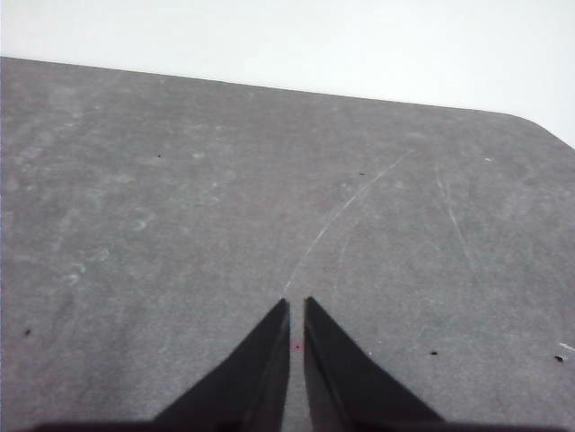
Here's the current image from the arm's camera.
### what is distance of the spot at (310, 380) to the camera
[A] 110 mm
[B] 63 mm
[A]

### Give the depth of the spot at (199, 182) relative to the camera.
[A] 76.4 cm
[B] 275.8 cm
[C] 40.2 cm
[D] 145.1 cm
[C]

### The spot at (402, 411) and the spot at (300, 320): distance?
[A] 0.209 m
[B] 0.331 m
[A]

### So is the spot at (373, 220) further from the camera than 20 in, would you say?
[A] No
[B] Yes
[A]

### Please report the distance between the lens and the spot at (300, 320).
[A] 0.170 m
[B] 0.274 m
[B]

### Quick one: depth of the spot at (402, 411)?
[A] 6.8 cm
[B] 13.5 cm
[A]

